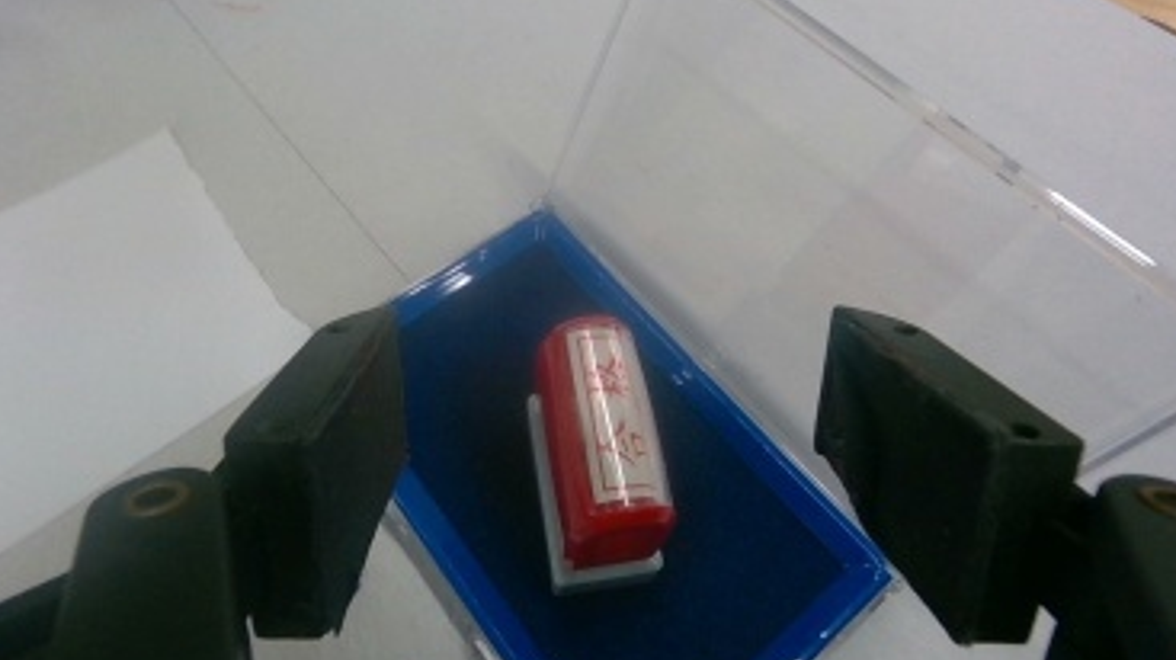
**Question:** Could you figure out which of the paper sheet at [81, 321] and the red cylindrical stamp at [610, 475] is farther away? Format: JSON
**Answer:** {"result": "paper sheet"}

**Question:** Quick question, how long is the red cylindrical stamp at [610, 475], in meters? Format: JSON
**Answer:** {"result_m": 0.052}

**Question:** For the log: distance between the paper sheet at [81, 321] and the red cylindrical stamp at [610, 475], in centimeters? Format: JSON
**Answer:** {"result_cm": 16.9}

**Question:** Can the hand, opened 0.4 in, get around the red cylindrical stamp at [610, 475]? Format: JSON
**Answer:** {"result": false}

